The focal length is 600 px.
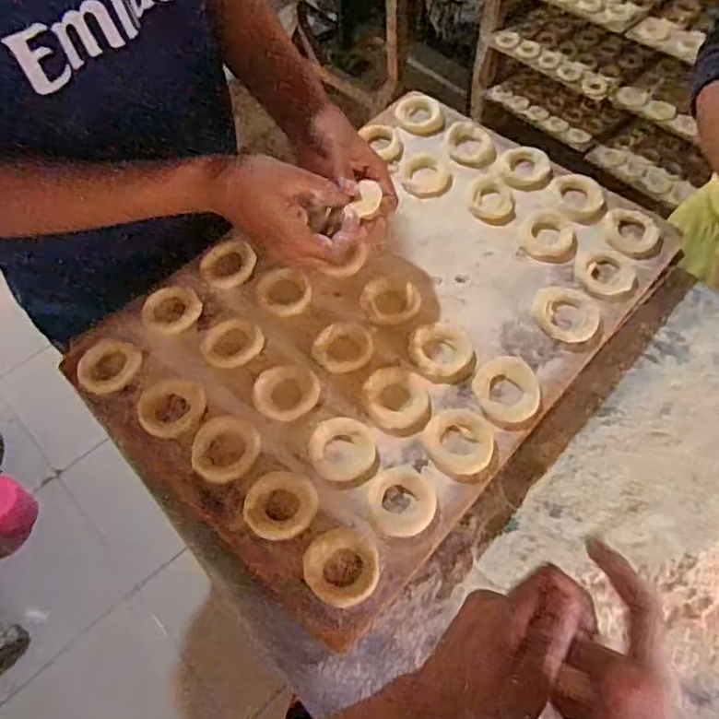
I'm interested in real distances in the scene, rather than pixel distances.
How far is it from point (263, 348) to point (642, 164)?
148.7cm

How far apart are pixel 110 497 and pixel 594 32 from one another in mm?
1889

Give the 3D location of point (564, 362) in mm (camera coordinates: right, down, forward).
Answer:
(213, 3, 620)

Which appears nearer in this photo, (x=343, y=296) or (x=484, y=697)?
(x=484, y=697)

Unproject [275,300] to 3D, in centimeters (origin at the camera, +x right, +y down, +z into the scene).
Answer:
(-9.3, -6.5, 66.0)

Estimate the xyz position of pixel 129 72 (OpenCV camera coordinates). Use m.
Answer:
(-0.227, -0.283, 0.591)

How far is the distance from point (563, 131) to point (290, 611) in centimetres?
173.3

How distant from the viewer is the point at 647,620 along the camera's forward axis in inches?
13.61

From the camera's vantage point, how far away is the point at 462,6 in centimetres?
186.9

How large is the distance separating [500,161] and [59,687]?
4.811ft

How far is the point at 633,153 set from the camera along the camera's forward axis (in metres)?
1.72

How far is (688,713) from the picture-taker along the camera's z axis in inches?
19.30

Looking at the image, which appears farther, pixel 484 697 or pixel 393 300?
pixel 393 300

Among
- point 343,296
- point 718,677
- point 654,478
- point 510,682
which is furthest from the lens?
point 343,296

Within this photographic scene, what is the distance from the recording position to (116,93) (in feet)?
1.94

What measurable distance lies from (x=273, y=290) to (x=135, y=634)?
114.8 centimetres

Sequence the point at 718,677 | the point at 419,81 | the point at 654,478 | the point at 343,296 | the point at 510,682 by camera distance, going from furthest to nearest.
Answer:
1. the point at 419,81
2. the point at 343,296
3. the point at 654,478
4. the point at 718,677
5. the point at 510,682

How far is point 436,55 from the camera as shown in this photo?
77.70 inches

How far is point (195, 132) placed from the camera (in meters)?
0.70

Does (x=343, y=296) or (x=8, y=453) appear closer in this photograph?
(x=343, y=296)

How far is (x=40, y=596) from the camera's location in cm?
151.5

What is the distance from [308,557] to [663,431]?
37.8cm

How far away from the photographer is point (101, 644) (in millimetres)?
1412
